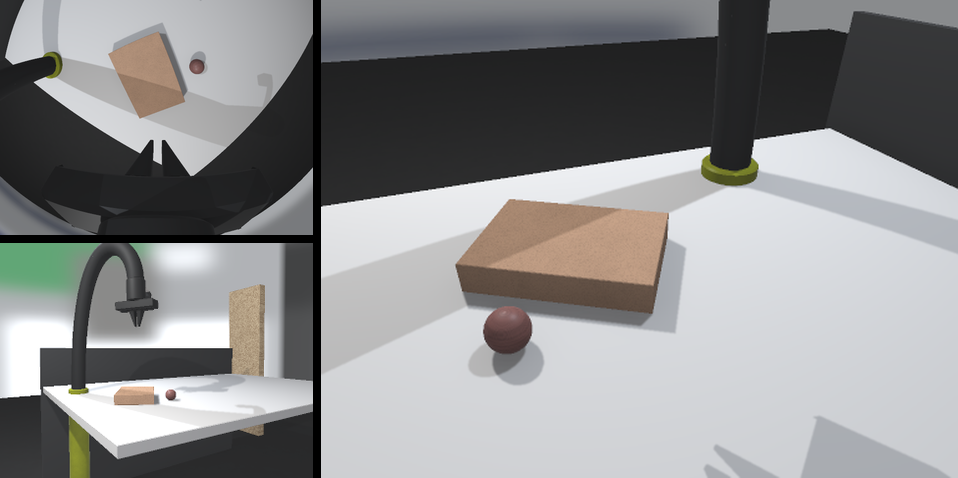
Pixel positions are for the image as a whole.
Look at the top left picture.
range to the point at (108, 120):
46.1 cm
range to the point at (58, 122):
119.1 cm
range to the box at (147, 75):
35.9 cm
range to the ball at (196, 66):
34.5 cm
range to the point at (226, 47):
35.4 cm
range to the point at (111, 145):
131.0 cm
